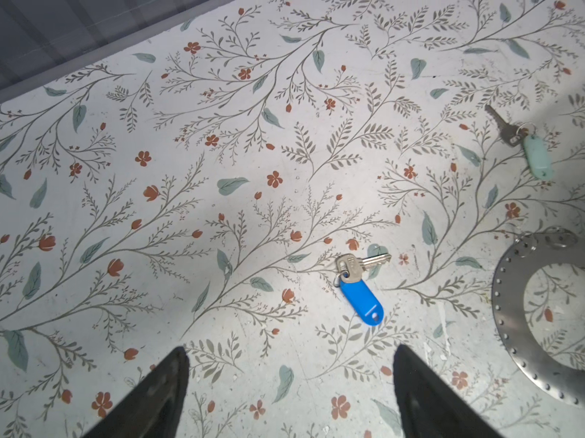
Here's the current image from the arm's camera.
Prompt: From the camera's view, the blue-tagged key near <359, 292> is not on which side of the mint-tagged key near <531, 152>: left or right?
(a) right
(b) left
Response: (a)

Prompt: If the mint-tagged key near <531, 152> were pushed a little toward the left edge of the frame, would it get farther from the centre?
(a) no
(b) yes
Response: (a)

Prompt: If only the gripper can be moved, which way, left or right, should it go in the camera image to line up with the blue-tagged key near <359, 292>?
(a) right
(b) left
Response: (a)

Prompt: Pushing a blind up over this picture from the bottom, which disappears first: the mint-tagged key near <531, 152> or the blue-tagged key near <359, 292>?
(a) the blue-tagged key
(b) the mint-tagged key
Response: (a)

